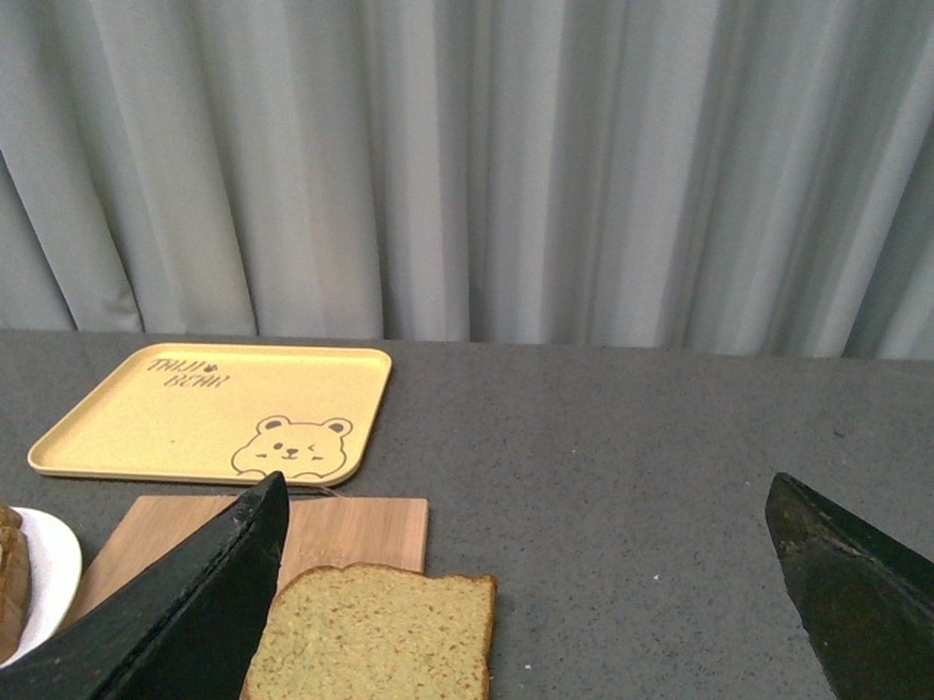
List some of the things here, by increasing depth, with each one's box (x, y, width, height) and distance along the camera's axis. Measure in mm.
1. bread slice: [242, 564, 254, 136]; 350 mm
2. white plate: [0, 508, 82, 160]; 408 mm
3. brown wooden cutting board: [63, 496, 365, 131]; 441 mm
4. yellow tray: [28, 343, 363, 143]; 598 mm
5. gray curtain: [0, 0, 934, 359]; 655 mm

